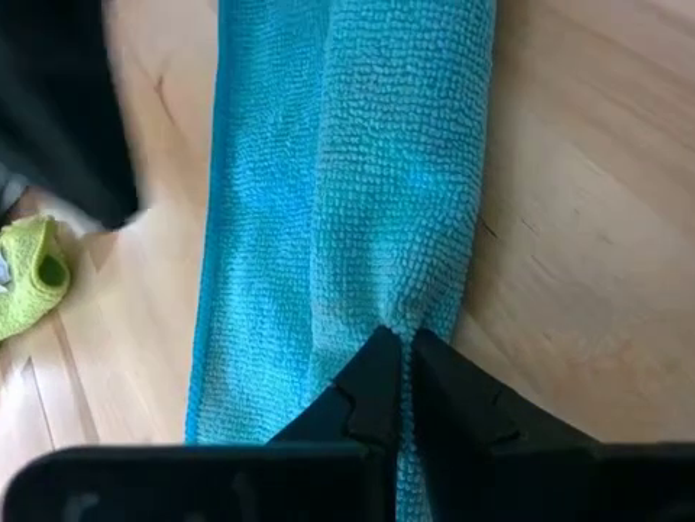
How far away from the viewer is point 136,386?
0.668 feet

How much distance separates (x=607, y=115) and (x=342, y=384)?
0.263 ft

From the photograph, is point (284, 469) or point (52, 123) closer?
point (284, 469)

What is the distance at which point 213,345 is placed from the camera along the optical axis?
0.153 m

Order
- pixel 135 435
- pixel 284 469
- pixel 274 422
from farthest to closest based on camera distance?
pixel 135 435
pixel 274 422
pixel 284 469

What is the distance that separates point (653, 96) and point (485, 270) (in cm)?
5.0

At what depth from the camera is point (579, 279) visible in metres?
0.100

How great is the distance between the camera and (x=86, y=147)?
0.110m

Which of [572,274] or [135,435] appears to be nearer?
[572,274]

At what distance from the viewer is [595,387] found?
0.096 metres

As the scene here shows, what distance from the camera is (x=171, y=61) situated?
0.683 feet

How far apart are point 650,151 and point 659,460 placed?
8.0 cm

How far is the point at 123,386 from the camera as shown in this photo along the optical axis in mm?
210

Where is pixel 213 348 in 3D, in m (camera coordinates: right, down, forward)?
(-0.043, 0.028, 0.152)

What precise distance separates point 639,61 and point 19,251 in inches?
11.21

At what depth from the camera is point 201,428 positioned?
15.2 cm

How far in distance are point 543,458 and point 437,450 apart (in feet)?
0.120

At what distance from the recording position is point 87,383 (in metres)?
0.231

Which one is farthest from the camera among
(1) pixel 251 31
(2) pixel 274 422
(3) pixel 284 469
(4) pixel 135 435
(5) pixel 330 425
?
(4) pixel 135 435

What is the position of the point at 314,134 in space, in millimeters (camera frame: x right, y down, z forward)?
(-9, -37, 139)

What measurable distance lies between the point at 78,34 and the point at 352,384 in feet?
0.330

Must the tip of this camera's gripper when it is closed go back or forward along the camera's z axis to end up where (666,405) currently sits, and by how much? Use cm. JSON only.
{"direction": "back", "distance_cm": 2.1}

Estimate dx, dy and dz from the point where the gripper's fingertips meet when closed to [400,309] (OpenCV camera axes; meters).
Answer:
(-0.001, -0.009, -0.005)

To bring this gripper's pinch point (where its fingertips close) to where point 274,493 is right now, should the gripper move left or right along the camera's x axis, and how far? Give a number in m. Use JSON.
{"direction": "left", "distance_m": 0.019}

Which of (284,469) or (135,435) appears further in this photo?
(135,435)

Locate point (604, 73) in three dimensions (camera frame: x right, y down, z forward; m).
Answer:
(0.056, -0.041, 0.100)

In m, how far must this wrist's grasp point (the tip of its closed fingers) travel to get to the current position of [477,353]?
0.018
